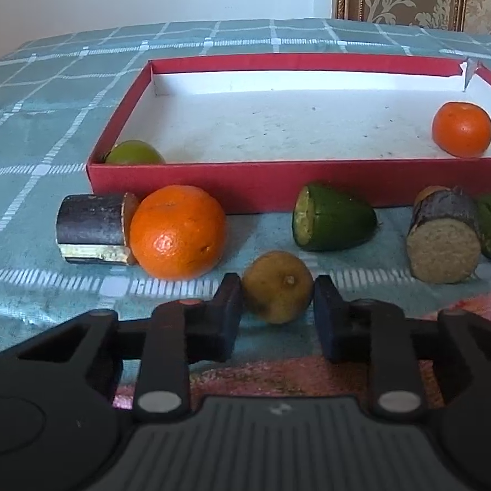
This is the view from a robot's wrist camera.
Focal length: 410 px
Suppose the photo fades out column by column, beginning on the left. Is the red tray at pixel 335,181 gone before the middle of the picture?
no

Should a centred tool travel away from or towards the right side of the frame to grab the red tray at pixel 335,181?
towards

